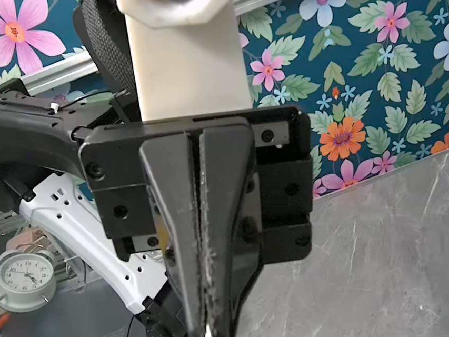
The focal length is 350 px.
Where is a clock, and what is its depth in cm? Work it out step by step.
Location: (26, 273)
Endpoints: (24, 253), (24, 311)
Size in the image = 311 - 253 = 58 px
Real size ≈ 11.8 cm
Depth = focal length * real size / size in the image = 350 * 11.8 / 58 = 71.2 cm
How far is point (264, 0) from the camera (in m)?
0.59
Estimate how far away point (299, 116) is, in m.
0.17
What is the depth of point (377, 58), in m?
0.71
